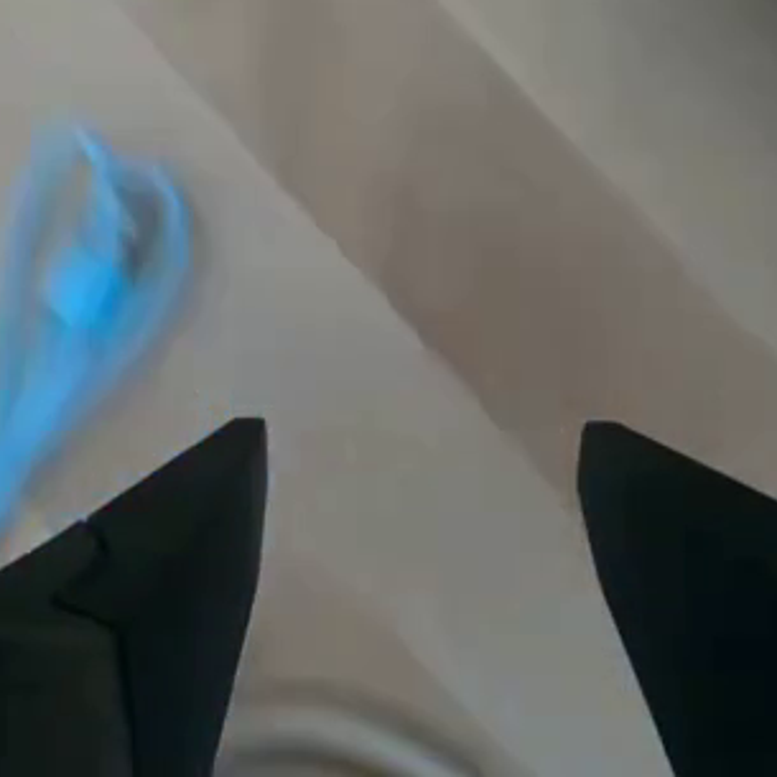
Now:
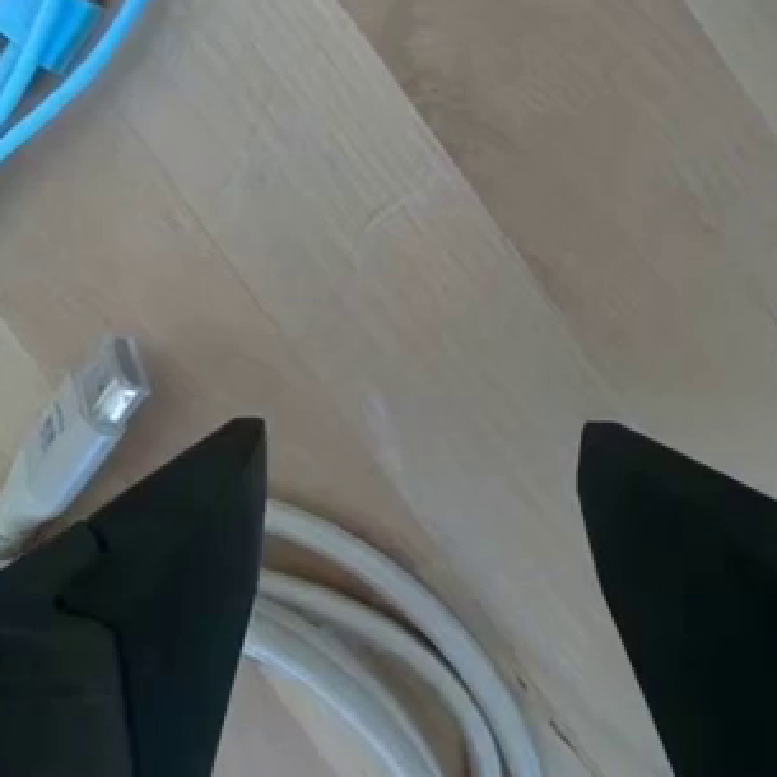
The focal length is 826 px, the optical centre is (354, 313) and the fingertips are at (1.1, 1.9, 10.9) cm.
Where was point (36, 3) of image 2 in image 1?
[86, 287]
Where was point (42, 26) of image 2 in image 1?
[92, 304]
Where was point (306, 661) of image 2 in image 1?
out of view
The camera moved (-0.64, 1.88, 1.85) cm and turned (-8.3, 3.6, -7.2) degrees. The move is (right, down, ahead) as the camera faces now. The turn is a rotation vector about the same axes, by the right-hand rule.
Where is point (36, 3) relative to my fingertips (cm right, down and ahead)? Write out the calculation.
Same point in image 1: (86, 287)
Lens distortion: small
With the camera's turn undone = (86, 287) rotated by (8.3, -3.6, 7.2) degrees = (35, 126)
Disparity in y = 126 - 3 = 123 px
Pixels from centre = 126 - 313 = -187 px
Depth = (focal length × move down - pixels from centre × move ahead) / disparity = (826 × 1.88 - (-187) × 1.85) / 123 = (1552.88 - (-345.95)) / 123 = 1898.83 / 123 = 15.4 cm
Right of the camera = (x - centre x) × depth / focal length = (36 - 354) × 15.4 / 826 = -5.9 cm
Down from the camera = (y - centre y) × depth / focal length = (3 - 313) × 15.4 / 826 = -5.8 cm
Offset = (right, down, depth) - fingertips = (-5.9, -5.8, 15.4) - (1.1, 1.9, 10.9) = (-7.0, -7.7, 4.5) cm
If I closed now, would that point be between the fingertips? no
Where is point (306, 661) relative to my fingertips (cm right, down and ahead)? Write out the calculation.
Same point in image 1: out of view, so can't triangulate
Estimated depth ≈ 16.6 cm
Right of the camera = (x - centre x) × depth / focal length = (306 - 354) × 16.6 / 826 = -1.0 cm
Down from the camera = (y - centre y) × depth / focal length = (661 - 313) × 16.6 / 826 = 7.0 cm
Offset = (right, down, depth) - fingertips = (-1.0, 7.0, 16.6) - (1.1, 1.9, 10.9) = (-2.1, 5.1, 5.7) cm
If I closed now, would that point be between the fingertips? no
